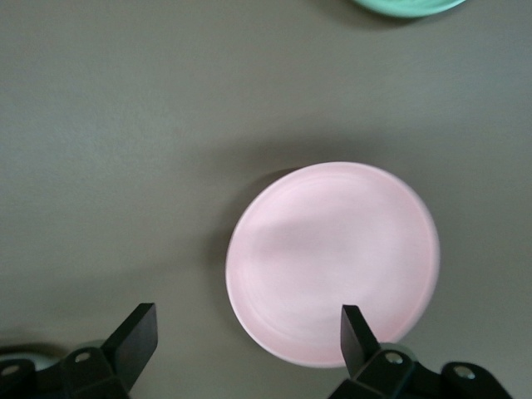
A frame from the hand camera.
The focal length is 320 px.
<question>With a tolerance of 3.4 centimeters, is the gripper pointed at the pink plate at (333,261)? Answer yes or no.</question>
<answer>No.</answer>
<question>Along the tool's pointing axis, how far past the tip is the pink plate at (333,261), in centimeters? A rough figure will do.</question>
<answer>Looks like 16 centimeters.</answer>
